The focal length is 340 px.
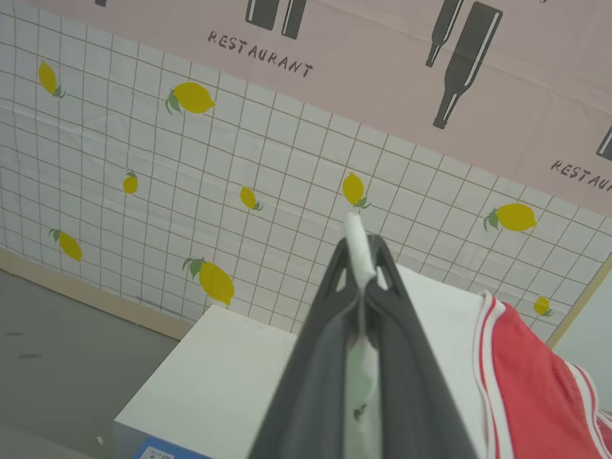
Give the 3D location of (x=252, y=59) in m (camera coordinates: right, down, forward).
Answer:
(-0.085, -0.276, 0.556)

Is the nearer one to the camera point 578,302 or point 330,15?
point 330,15

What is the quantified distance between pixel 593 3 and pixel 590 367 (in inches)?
34.08

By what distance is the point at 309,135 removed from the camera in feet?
1.916

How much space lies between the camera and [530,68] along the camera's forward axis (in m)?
0.467

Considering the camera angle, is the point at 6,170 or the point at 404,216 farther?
the point at 6,170

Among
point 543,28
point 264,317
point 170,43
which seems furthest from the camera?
point 264,317

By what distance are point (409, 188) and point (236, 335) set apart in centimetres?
46.1

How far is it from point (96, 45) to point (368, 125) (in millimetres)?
486

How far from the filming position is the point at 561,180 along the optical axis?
513 mm

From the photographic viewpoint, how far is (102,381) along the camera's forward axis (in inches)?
28.52

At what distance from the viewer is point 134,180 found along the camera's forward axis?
0.702m

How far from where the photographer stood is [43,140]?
71.6 centimetres

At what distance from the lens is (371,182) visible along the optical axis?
590mm

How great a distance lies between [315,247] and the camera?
667 millimetres

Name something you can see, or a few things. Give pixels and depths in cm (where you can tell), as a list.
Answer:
- white box (209, 376): 63.2 cm
- garment (531, 397)
- lemon-patterned wall (181, 180): 67.7 cm

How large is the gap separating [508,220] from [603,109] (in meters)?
0.221

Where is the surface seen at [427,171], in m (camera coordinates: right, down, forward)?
(0.207, -0.100, 0.560)
